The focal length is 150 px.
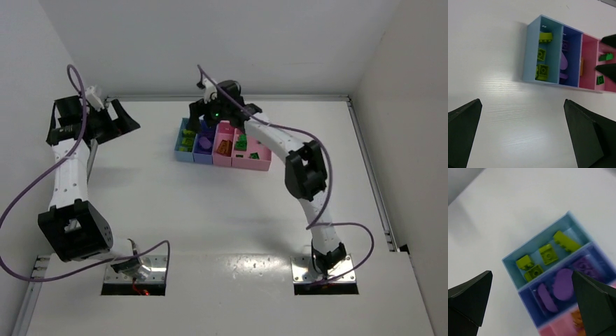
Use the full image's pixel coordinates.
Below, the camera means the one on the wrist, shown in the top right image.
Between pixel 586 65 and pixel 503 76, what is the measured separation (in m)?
0.282

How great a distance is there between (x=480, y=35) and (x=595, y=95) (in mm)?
455

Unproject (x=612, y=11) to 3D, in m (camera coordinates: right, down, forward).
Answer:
(0.345, -0.312, 0.624)

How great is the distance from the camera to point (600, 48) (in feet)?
1.777

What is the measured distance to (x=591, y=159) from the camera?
0.089 metres

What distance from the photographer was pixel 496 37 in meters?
0.376

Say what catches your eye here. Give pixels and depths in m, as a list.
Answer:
- containers (528, 51): 0.398 m

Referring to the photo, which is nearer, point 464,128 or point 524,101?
point 464,128

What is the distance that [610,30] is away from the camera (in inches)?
24.18

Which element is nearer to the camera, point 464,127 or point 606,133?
point 606,133

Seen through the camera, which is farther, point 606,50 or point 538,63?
point 606,50

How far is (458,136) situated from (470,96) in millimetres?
260

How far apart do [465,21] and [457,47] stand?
0.068 meters

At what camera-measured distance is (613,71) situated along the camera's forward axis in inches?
10.20

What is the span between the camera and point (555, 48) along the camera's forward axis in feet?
1.333

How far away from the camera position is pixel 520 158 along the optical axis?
1.322 feet

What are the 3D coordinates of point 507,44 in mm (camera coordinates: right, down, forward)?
(-66, -108, 391)

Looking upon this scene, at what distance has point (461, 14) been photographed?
337mm
